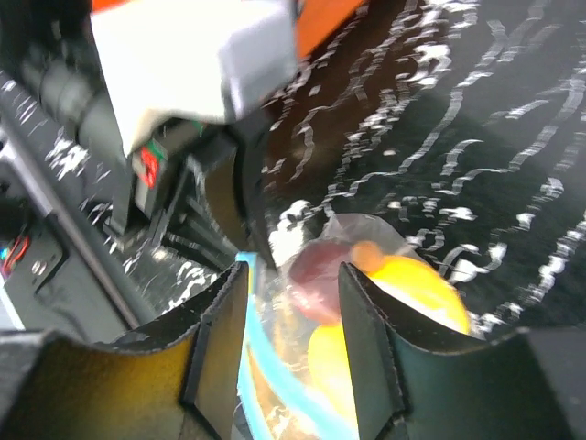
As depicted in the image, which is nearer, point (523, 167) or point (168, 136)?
point (168, 136)

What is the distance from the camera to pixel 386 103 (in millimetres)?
337

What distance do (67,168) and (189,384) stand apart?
0.499 meters

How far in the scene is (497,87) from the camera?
306mm

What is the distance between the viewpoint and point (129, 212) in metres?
0.184

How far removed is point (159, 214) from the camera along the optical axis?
0.183 m

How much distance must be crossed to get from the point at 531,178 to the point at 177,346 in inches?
12.30

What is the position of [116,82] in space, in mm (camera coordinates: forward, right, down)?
(125, -63, -50)

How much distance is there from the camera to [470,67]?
1.036 ft

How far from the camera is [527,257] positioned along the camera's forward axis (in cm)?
28.1

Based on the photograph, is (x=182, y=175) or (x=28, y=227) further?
(x=28, y=227)

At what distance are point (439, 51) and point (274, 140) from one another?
17.6 cm

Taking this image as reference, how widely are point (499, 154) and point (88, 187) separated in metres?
0.460

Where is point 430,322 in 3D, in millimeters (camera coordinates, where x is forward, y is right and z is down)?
(86, 32, 24)

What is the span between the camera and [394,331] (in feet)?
0.257

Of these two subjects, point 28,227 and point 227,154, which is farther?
point 28,227

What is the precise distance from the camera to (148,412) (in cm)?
5.7
